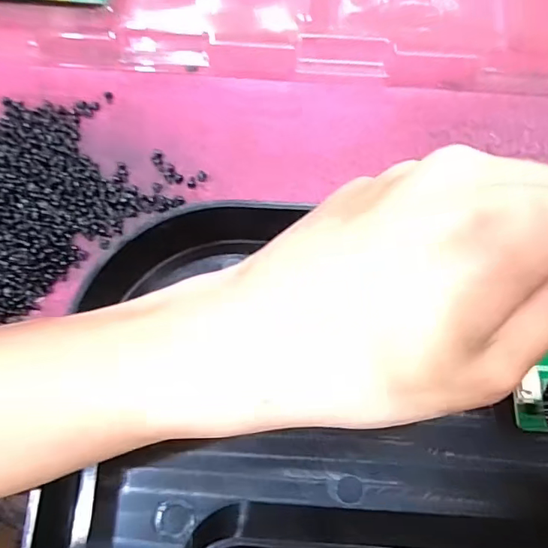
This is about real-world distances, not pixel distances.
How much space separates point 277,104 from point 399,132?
6.9 cm

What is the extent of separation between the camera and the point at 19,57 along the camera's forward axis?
0.938 ft

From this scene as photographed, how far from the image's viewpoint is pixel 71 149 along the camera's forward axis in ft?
0.886

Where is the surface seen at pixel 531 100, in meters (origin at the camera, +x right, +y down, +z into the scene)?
(0.141, -0.095, 0.280)

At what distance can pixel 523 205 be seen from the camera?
12.3 centimetres

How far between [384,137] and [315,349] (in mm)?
177

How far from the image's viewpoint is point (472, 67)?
0.933 feet

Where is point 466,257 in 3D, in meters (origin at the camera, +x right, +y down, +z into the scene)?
(0.047, -0.004, 0.123)

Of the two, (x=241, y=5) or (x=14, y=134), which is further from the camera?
(x=241, y=5)

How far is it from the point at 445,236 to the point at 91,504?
19.0cm

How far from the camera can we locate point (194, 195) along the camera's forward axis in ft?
0.869

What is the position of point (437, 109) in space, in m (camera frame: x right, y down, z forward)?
(0.090, -0.091, 0.279)

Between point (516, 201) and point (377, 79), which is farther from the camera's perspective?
point (377, 79)

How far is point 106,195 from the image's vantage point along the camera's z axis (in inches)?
10.18

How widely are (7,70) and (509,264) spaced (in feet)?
0.956

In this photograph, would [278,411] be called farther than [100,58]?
No

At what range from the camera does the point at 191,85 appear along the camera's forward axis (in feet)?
0.933

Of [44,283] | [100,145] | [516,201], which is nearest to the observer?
[516,201]

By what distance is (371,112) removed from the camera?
0.280 metres

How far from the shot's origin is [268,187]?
0.271 meters

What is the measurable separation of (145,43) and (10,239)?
138mm

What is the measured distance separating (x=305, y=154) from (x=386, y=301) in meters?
0.165

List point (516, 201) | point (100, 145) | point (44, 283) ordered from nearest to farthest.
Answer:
1. point (516, 201)
2. point (44, 283)
3. point (100, 145)
